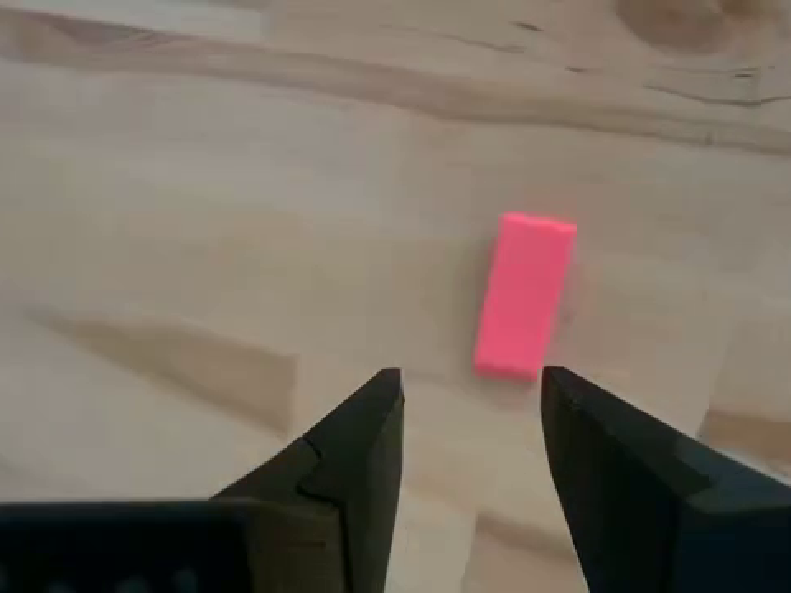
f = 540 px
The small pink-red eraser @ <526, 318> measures 0.8 inches across.
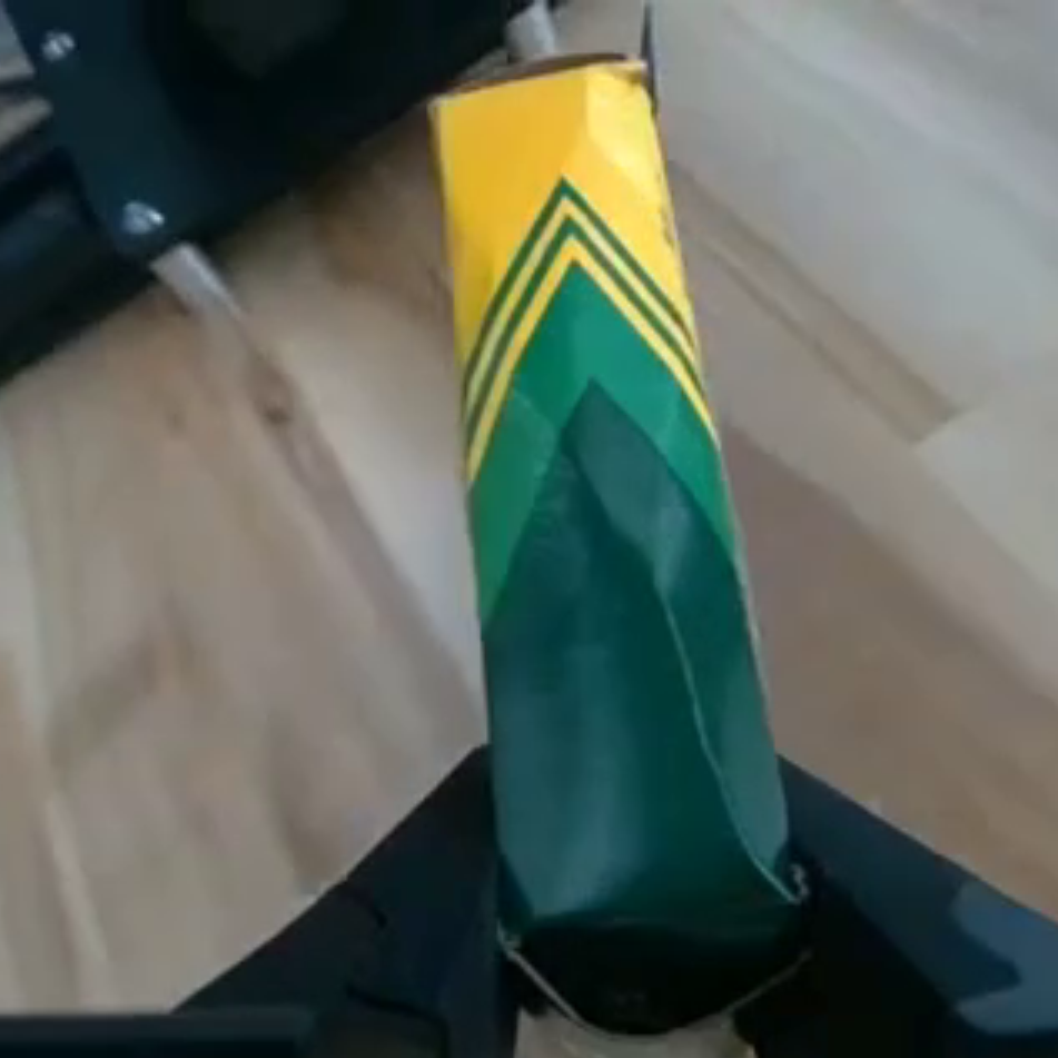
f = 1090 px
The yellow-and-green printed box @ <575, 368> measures 0.8 inches across.
